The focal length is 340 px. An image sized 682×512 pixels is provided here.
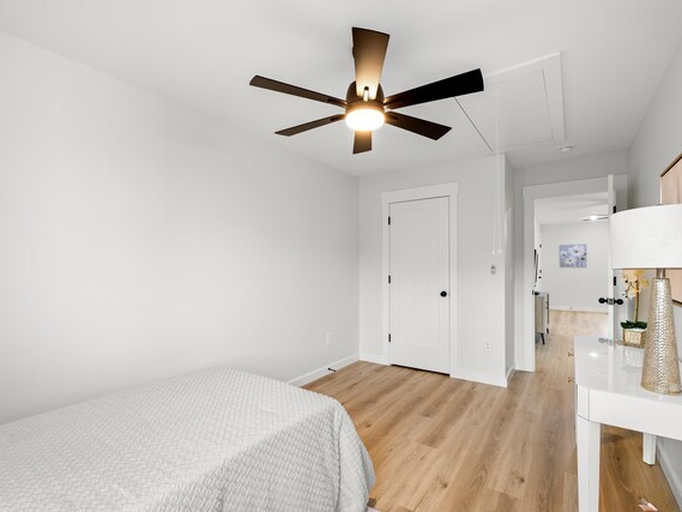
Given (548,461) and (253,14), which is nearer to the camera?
(253,14)

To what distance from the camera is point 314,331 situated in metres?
3.68

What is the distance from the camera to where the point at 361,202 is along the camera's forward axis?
444 cm

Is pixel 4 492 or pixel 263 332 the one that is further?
pixel 263 332

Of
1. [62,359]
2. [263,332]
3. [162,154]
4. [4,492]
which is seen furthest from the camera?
[263,332]

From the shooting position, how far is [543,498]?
182cm

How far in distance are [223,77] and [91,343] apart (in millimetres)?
1788

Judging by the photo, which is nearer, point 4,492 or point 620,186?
point 4,492

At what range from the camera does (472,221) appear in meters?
3.64

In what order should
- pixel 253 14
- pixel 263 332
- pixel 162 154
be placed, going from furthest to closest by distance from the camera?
pixel 263 332
pixel 162 154
pixel 253 14

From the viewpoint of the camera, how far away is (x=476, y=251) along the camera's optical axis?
3619mm

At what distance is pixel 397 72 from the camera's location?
2.02m

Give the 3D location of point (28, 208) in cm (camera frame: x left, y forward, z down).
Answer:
(164, 188, -25)

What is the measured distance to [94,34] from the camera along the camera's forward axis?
71.3 inches

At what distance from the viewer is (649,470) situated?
6.65 feet

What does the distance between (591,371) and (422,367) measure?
97.4 inches

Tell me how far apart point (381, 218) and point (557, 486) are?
3055 millimetres

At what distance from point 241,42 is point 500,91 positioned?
163cm

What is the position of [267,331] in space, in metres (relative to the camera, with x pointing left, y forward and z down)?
(0.66, 3.17, 0.70)

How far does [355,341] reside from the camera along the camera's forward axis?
434 cm

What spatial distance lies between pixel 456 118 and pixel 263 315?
7.68 feet

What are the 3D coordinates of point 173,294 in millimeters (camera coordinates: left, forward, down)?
(1183, 2482, 273)

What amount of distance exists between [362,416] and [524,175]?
128 inches
